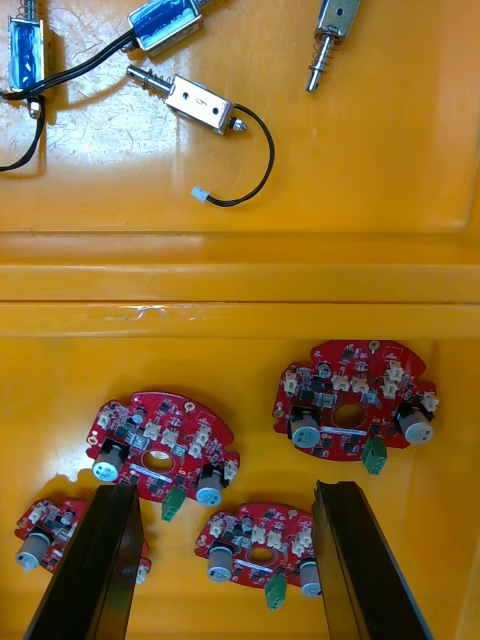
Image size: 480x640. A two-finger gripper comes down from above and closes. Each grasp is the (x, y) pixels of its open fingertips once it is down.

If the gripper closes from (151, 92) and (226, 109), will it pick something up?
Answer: No

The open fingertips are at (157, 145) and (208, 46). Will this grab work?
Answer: Yes

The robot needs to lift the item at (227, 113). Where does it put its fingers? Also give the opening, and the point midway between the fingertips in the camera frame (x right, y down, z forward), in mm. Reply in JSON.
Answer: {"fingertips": [[173, 138], [204, 62]], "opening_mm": 37, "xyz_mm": [-20, -100, 188]}

